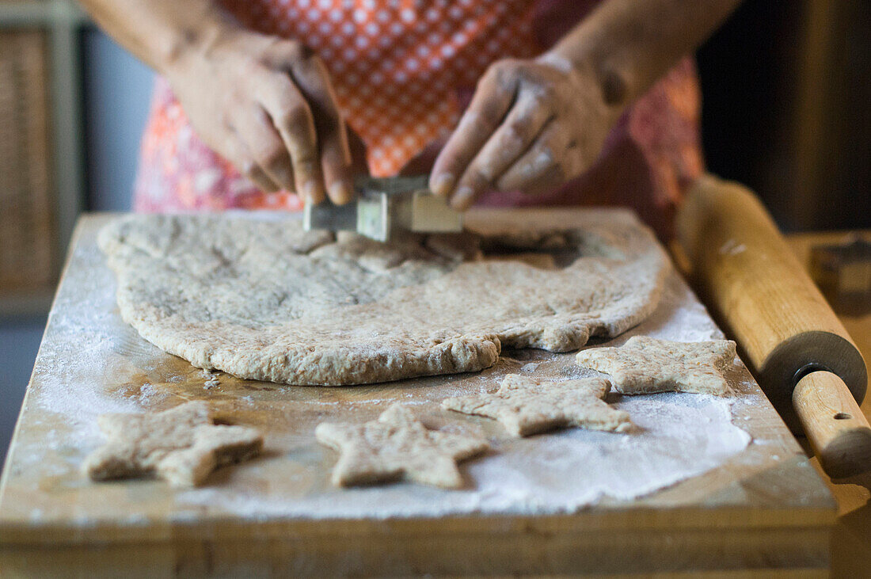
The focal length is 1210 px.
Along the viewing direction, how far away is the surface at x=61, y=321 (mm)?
The camera is 680 mm from the surface at x=61, y=321.
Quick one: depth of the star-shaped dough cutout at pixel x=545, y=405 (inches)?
It's 22.9 in away.
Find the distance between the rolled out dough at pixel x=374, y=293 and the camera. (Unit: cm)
I'd estimate 71.6 cm.
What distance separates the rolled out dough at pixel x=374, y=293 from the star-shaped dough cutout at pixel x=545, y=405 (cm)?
Around 16.9 cm.
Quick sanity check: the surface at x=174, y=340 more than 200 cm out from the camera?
no
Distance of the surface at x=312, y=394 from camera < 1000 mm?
yes
